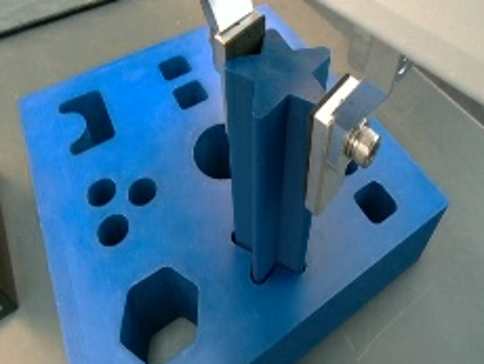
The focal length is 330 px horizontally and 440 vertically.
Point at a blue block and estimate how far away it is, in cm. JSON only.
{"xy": [137, 236], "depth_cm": 19.4}
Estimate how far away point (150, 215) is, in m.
0.20
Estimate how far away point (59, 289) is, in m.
0.18
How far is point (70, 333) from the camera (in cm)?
16.6
